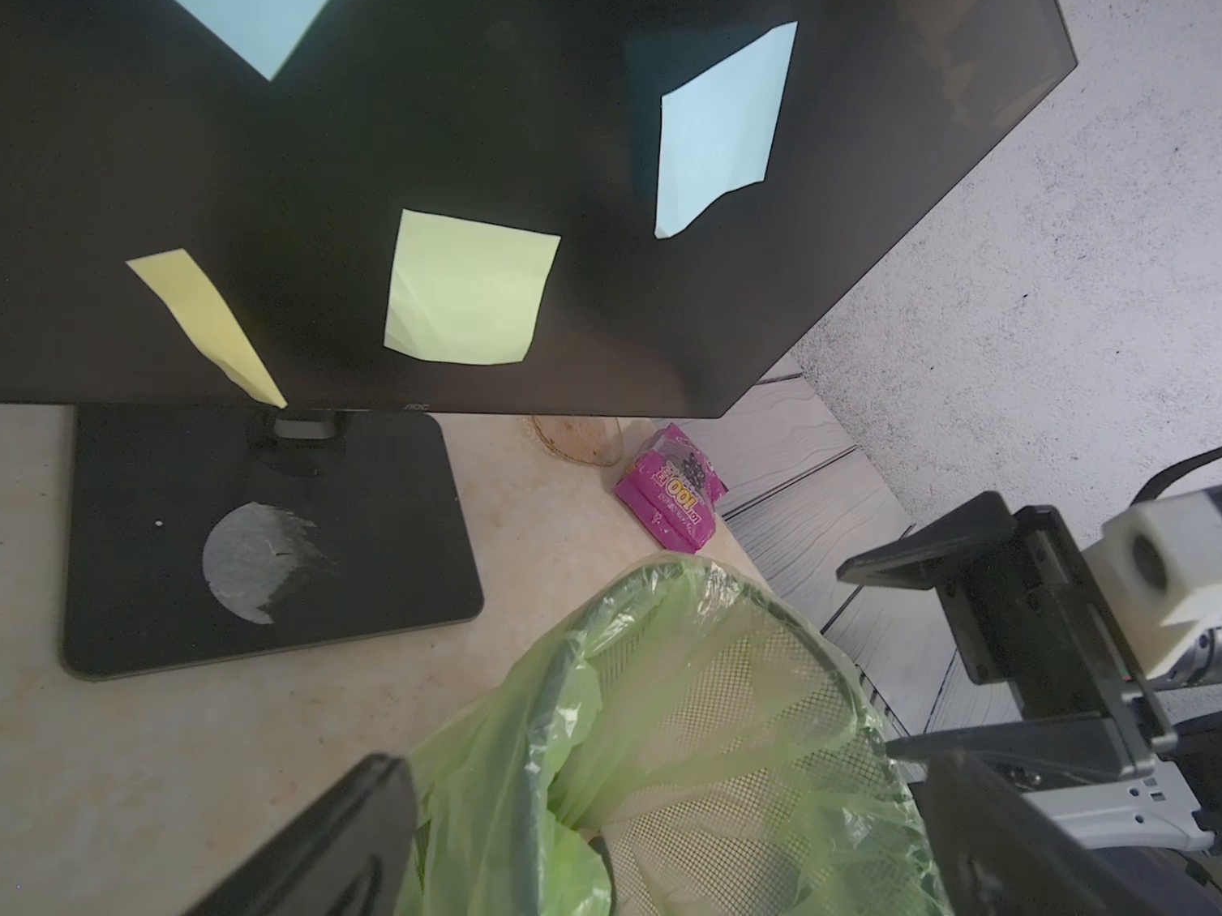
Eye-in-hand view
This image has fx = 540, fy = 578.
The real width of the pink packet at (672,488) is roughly fourteen centimetres.
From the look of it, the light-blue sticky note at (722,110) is twenty-six centimetres from the camera.
